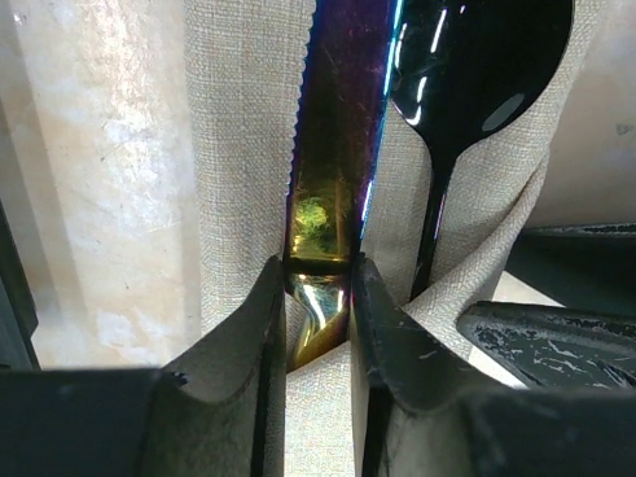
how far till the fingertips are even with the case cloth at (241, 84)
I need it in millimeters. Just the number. 29
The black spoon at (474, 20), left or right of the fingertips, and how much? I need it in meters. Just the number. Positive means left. -0.033
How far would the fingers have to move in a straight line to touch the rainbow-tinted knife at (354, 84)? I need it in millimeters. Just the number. 53
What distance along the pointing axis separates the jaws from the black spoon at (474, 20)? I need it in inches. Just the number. 1.0
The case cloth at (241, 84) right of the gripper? no
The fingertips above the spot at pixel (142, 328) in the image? yes
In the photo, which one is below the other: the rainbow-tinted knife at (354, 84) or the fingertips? the fingertips
